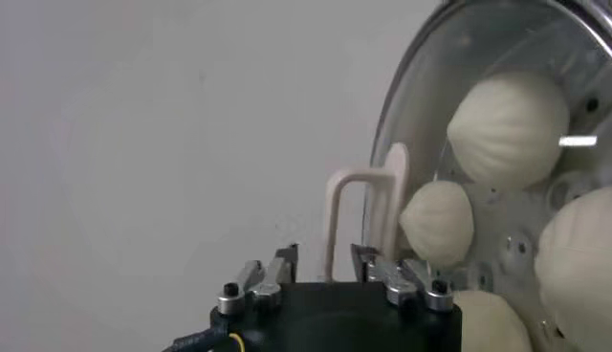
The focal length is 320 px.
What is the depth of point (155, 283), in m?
0.52
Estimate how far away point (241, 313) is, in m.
0.15
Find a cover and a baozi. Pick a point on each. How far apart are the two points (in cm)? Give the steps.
Cover: pixel (478, 48), depth ≈ 23.3 cm
Baozi: pixel (507, 129), depth ≈ 19.7 cm
Gap across the image ≈ 6.6 cm
Depth gap = 23.3 - 19.7 = 3.6 cm
Total distance = √(gap across the image² + depth gap²) = √(6.6² + 3.6²) = 7.5 cm
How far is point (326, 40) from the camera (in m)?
0.52
